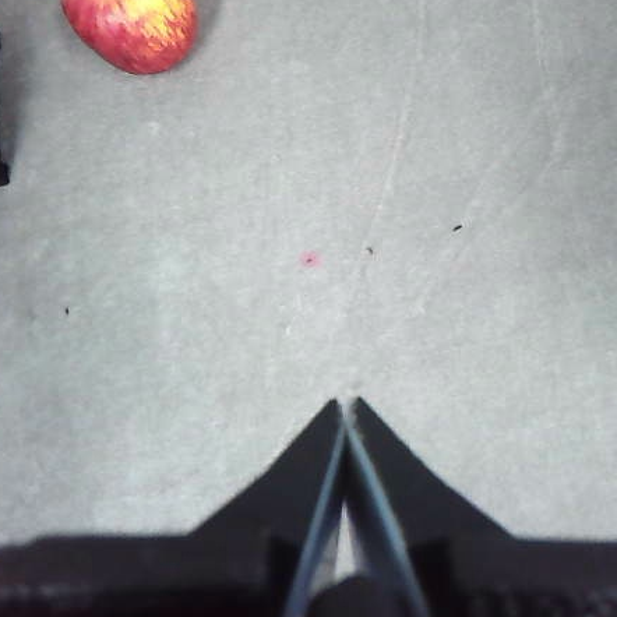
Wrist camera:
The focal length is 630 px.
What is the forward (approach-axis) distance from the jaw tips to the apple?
0.275 meters.
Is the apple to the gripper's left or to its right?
Left.
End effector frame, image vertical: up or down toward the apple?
Up.
